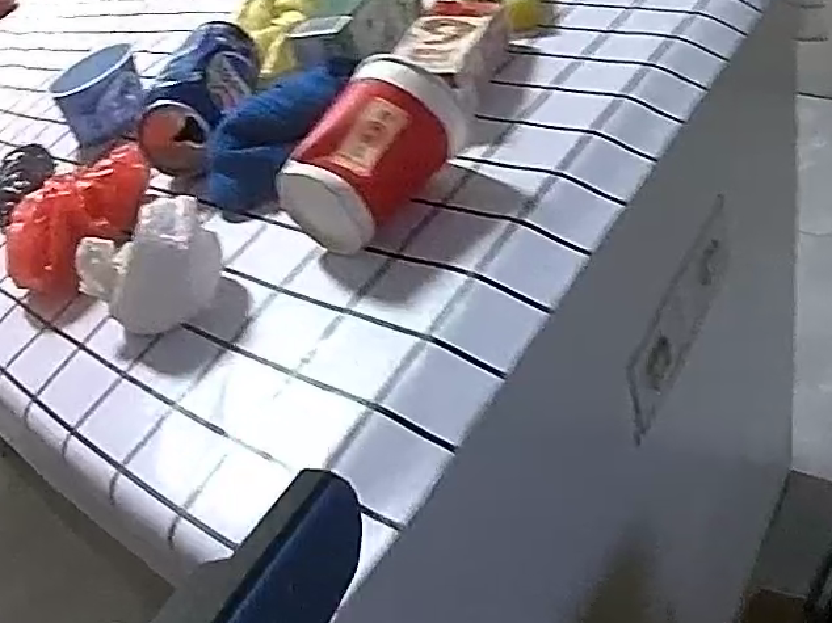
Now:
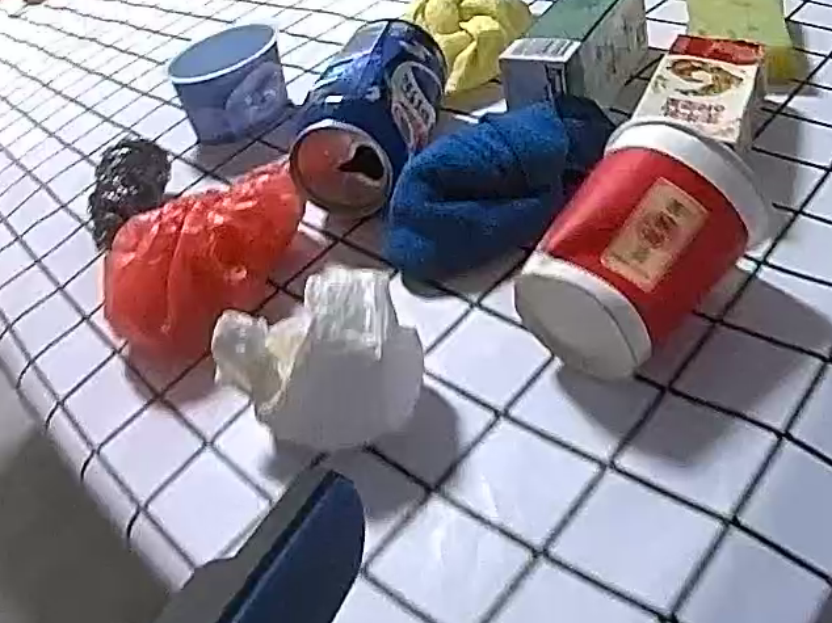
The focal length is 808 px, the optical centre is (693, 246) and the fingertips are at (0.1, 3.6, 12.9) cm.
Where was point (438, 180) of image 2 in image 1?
[240, 132]
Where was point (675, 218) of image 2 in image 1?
[383, 123]
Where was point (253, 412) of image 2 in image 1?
[110, 314]
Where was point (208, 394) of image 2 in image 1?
[81, 314]
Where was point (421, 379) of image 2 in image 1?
[223, 272]
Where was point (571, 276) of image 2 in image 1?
[308, 172]
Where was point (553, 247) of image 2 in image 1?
[298, 155]
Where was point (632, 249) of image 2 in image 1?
[353, 149]
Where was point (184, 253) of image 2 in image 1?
[60, 211]
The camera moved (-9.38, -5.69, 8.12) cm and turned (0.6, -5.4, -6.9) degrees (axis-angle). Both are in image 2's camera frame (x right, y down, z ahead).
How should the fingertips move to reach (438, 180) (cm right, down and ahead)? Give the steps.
Match in image 1: (240, 132)
Lens distortion: too large to triangulate
Depth by eye ≈ 33.1 cm
Right of the camera ≈ -10.8 cm
Down from the camera ≈ -2.8 cm
From the fingertips = (right, down, depth) - fingertips = (-10.8, -2.8, 33.1) - (0.1, 3.6, 12.9) = (-10.9, -6.4, 20.2) cm
Between the fingers? no
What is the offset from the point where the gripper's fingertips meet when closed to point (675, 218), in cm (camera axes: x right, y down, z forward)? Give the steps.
Match in image 1: (383, 123)
Lens distortion: too large to triangulate
Depth by eye ≈ 27.7 cm
Right of the camera = (x - centre x) × depth / focal length = (675 - 693) × 27.7 / 808 = -0.6 cm
Down from the camera = (y - centre y) × depth / focal length = (218 - 246) × 27.7 / 808 = -1.0 cm
From the fingertips = (right, down, depth) - fingertips = (-0.6, -1.0, 27.7) - (0.1, 3.6, 12.9) = (-0.7, -4.6, 14.8) cm
Between the fingers? no
